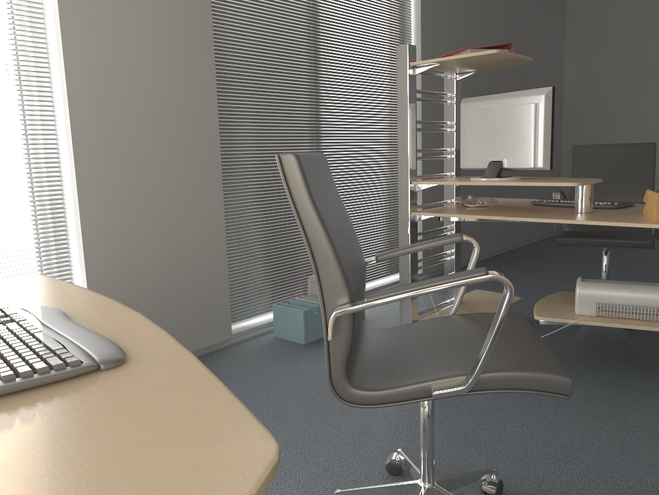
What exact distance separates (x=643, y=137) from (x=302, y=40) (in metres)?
4.50

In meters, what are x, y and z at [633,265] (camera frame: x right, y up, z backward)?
(2.64, -0.16, -4.95)

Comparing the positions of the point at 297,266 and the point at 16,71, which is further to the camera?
the point at 297,266

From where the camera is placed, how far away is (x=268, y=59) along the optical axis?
3.36 m

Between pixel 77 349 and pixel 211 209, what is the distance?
7.22 ft

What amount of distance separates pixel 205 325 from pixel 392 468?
1547 millimetres

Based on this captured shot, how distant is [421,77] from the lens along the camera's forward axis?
446cm

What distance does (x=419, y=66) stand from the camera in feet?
9.34

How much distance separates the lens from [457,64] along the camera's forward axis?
2840 mm

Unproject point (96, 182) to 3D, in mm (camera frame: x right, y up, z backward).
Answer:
(-1051, 291, -2571)

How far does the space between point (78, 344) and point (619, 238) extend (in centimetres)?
297

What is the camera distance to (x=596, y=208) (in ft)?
9.27

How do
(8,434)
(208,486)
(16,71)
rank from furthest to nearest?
(16,71) > (8,434) > (208,486)

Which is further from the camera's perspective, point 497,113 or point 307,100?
point 307,100

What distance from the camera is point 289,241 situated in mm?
3622

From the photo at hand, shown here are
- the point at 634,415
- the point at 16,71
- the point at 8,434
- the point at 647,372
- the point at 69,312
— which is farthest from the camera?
the point at 647,372

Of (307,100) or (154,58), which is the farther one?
(307,100)

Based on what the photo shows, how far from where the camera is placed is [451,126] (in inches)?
128

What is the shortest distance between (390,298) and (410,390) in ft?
0.78

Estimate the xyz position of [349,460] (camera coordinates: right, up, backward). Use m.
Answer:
(0.07, -0.73, -1.96)

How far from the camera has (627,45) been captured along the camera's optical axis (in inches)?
245

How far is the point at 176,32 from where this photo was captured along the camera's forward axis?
9.23ft

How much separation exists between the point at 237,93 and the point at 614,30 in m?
5.02
